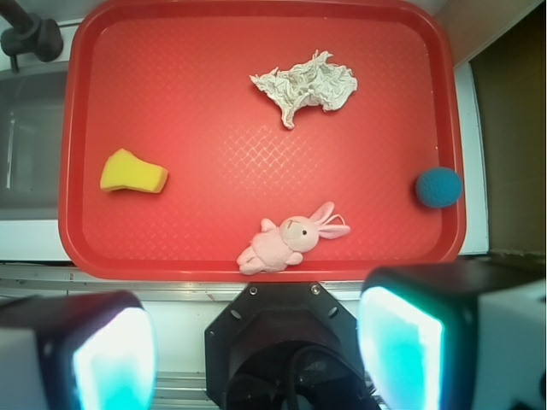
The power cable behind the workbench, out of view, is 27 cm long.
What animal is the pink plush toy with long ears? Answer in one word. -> Rabbit
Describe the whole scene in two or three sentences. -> A red tray holds a yellow sponge-like piece, a crumpled whitish scrap, a blue ball and a pink plush rabbit. The gripper's black mount and two brightly glowing fingers appear along the bottom edge. Part of a grey basin is visible on the left.
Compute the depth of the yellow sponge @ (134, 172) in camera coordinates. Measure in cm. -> About 25.7 cm from the camera.
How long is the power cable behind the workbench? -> 27 cm
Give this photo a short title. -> Four items on a red tray
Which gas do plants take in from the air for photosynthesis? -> Plants take in carbon dioxide for photosynthesis.
